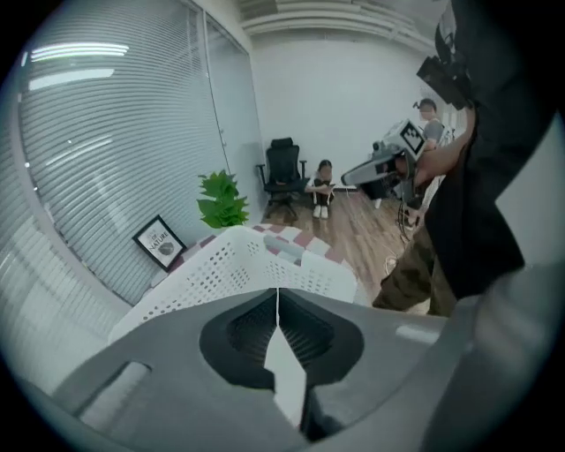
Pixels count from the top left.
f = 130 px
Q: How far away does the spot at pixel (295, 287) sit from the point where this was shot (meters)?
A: Approximately 0.273 meters.
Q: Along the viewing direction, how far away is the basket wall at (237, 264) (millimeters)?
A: Approximately 320 millimeters.
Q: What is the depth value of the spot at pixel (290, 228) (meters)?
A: Approximately 0.596 meters.
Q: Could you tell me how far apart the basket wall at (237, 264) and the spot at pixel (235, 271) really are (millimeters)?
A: Approximately 20 millimeters.
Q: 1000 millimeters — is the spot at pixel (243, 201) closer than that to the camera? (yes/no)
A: Yes.
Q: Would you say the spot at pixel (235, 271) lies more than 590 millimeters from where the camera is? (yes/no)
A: No.
